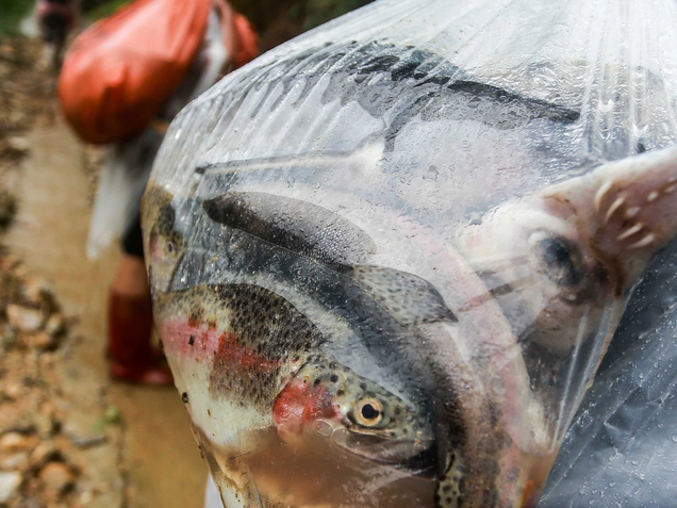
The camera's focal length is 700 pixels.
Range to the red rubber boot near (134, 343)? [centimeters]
About 285.4 cm
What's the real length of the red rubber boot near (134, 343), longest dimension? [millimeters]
About 375 mm
